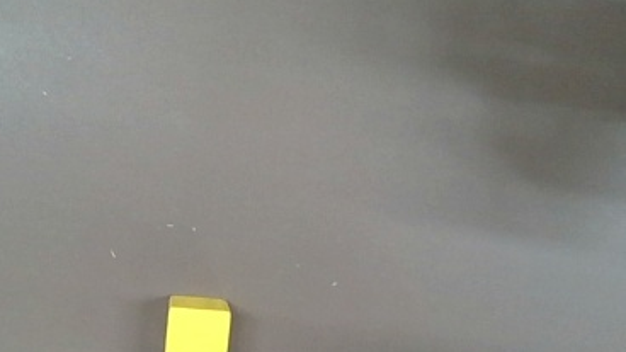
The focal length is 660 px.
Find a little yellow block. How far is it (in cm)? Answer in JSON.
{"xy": [201, 320], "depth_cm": 52.9}
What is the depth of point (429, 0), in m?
0.541
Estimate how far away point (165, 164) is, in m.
0.555
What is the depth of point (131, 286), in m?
0.571
